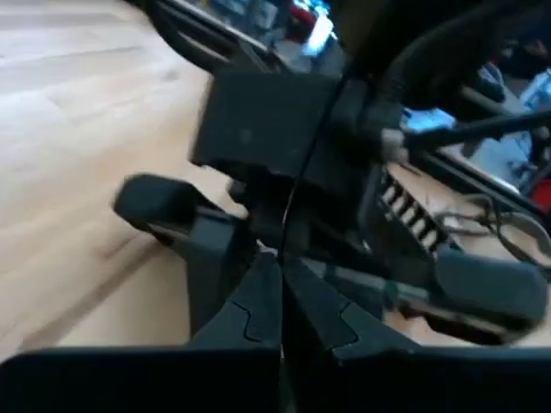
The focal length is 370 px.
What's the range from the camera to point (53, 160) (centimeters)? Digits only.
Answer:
24.6
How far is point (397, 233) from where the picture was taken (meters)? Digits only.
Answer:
0.287
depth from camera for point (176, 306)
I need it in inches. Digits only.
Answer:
8.1
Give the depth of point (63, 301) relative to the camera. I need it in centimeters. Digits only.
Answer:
17.7
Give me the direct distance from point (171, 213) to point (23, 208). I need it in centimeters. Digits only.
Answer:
9.4
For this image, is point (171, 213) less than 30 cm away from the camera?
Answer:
yes
